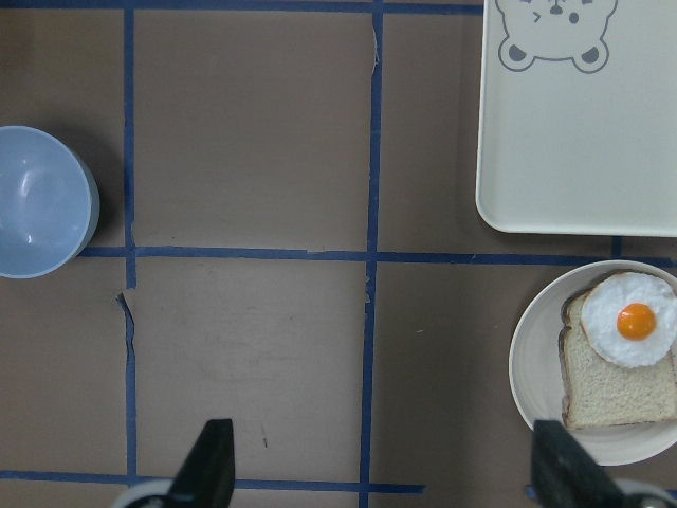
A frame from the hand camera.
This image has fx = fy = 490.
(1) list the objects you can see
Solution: A light blue bowl, a white tray with a bear drawing, a white plate, a slice of bread, a fried egg, blue tape and two gripper fingers.
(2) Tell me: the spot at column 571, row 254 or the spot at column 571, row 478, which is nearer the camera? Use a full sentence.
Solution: Of the spot at column 571, row 254 and the spot at column 571, row 478, the lower depth value goes to the spot at column 571, row 478.
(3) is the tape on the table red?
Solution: No, the tape is blue.
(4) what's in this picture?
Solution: A top-down view of a brown surface with a blue tape grid, where a plate of bread and egg, a white tray and a light blue bowl sit around the edges, with dark gripper fingers at the bottom.
